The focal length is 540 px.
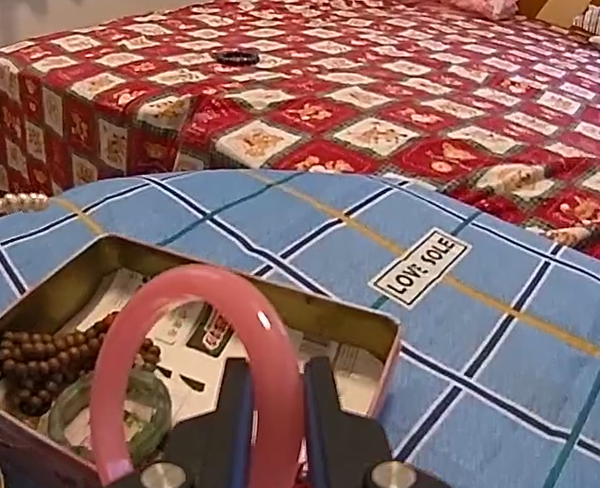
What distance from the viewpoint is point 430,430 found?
27.2 cm

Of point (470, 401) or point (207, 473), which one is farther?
point (470, 401)

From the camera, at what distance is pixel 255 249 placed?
398 millimetres

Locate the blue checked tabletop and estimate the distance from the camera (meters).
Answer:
[551, 412], 0.279 meters

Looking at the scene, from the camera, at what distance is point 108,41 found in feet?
3.41

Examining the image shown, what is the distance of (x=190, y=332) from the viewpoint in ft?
1.07

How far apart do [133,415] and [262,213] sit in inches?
8.34

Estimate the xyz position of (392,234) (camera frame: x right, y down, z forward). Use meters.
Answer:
(0.073, -0.008, 0.422)

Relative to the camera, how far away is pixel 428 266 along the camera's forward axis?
0.40m

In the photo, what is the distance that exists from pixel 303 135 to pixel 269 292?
1.158 feet

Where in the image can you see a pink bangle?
(192,333)

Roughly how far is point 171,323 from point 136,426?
8.1 cm

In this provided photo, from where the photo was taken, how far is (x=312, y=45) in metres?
1.07

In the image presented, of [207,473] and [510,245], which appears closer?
[207,473]

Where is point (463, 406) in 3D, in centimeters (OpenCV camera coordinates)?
(9.3, 9.2, 28.6)

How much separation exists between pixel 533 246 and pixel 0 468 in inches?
16.09

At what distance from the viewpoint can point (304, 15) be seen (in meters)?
1.47

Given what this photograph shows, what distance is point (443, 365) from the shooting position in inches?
12.33

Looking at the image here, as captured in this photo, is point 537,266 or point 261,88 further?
point 261,88
